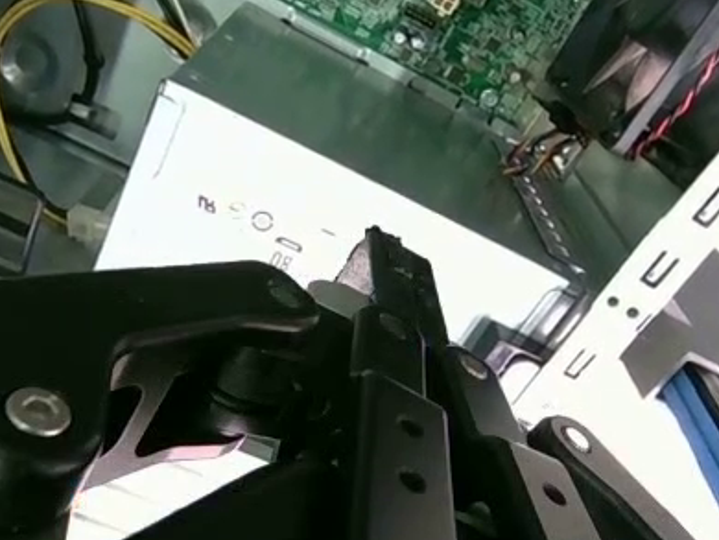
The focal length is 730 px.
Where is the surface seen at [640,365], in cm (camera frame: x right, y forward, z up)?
(15.3, 40.1, -5.3)

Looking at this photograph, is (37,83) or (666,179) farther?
(37,83)

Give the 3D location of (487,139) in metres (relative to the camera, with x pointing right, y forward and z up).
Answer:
(0.058, 0.338, 0.059)

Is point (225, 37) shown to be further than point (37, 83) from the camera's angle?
No

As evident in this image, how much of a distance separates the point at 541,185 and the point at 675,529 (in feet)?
0.719

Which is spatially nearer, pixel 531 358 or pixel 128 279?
pixel 128 279

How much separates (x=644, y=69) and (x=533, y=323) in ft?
0.273

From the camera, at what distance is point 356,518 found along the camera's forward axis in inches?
2.87

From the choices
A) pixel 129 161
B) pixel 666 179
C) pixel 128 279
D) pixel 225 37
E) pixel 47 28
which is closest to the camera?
pixel 128 279

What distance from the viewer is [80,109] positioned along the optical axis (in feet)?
1.166

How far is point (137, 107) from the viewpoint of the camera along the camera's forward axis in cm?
35.7

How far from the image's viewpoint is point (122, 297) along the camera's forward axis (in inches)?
3.91

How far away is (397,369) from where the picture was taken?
0.114 meters

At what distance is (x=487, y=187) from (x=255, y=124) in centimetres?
9.8

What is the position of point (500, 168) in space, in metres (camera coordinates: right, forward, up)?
(0.055, 0.293, 0.039)

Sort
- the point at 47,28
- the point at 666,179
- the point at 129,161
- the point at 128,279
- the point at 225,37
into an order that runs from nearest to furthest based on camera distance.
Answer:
1. the point at 128,279
2. the point at 666,179
3. the point at 225,37
4. the point at 47,28
5. the point at 129,161

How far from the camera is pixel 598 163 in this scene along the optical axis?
11.46 inches

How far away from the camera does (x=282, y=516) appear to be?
0.265ft

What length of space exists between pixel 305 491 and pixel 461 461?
0.094 ft

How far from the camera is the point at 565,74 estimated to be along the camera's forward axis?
0.274 meters

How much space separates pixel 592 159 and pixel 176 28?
184mm

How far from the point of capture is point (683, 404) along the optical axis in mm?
370

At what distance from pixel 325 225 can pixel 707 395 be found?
243 mm
